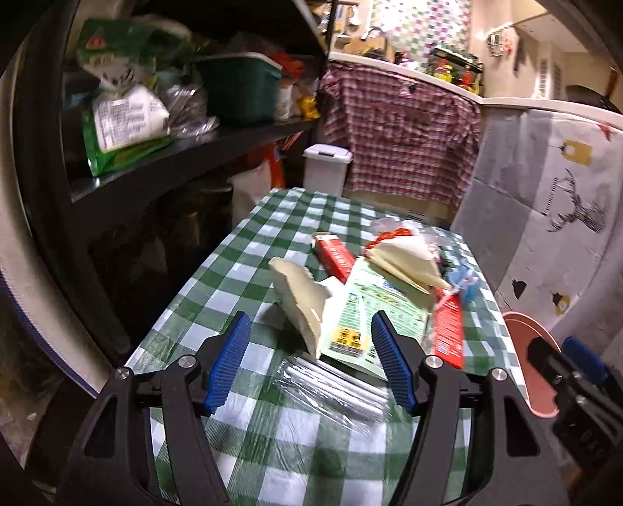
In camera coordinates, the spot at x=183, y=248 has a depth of 52 cm.
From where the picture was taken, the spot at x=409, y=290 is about 25 cm away.
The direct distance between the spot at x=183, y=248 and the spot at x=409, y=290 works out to 51 cm.
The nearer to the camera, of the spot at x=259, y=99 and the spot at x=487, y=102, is the spot at x=259, y=99.
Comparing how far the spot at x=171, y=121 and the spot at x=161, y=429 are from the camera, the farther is the spot at x=171, y=121.
